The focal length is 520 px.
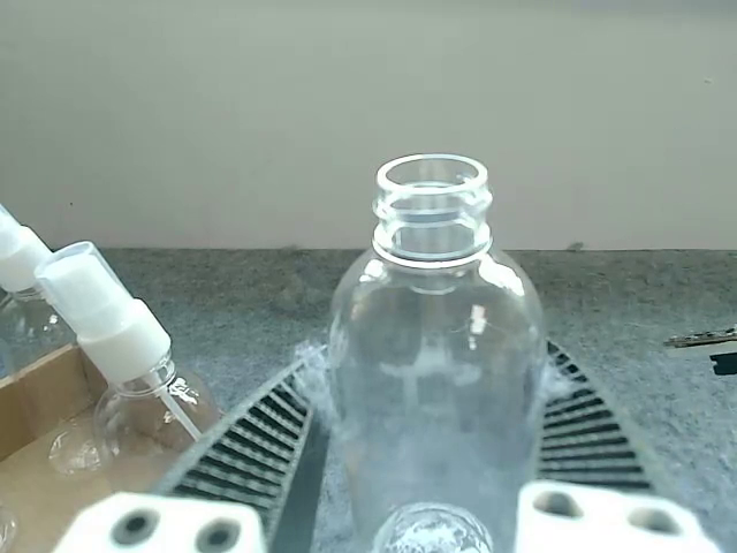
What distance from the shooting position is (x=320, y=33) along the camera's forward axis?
39.1 cm

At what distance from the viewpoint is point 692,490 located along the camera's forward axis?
260 millimetres

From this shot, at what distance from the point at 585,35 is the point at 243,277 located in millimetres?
328

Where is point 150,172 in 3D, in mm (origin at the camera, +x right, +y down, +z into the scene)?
(-181, -86, 436)

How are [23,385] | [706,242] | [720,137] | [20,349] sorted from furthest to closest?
[706,242] → [720,137] → [23,385] → [20,349]

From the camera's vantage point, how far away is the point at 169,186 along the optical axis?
0.44 m

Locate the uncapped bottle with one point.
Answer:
(437, 381)

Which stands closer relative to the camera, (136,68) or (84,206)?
(136,68)

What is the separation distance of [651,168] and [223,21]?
37.3 cm

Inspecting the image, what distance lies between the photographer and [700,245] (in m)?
0.50

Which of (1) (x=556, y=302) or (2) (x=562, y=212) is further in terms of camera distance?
(2) (x=562, y=212)

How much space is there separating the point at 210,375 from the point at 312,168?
0.20m

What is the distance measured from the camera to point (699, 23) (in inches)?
15.73

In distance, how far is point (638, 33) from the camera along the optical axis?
1.318 ft

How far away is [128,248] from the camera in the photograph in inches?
18.29

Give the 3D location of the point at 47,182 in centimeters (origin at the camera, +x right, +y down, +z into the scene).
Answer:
(-26.7, -7.8, 43.6)

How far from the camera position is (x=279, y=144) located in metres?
0.43

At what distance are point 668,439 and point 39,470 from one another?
331 millimetres
